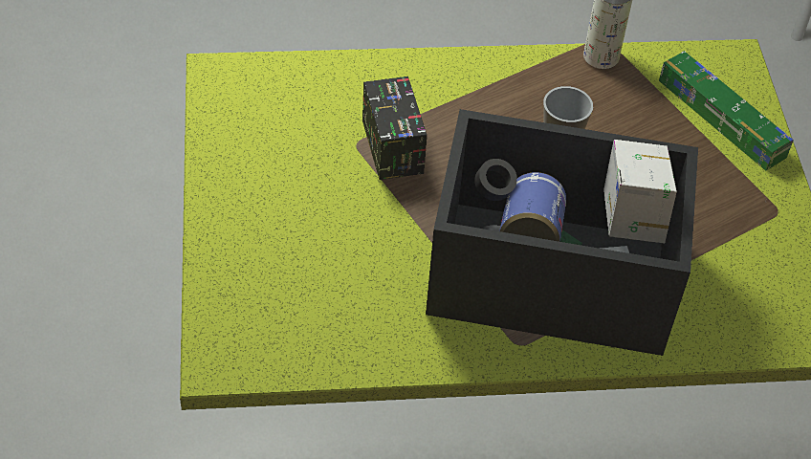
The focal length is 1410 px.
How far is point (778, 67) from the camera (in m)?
3.259
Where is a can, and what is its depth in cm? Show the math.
Location: (536, 207)
Endpoints: (506, 199), (564, 209)
Size in the image = √((564 − 506)² + (209 − 199)²) = 59 px
Actual size ≈ 7.1 cm
Distance = focal length × actual size ÷ size in the image = 1410 × 7.1 ÷ 59 = 169.7 cm
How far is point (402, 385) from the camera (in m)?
1.705
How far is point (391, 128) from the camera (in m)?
1.867
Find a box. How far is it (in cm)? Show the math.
Location: (726, 110)
Endpoints: (667, 61), (784, 159)
Size in the image = √((784 − 667)² + (159 − 61)²) = 153 px
Actual size ≈ 22.0 cm
Distance = focal length × actual size ÷ size in the image = 1410 × 22.0 ÷ 153 = 202.7 cm
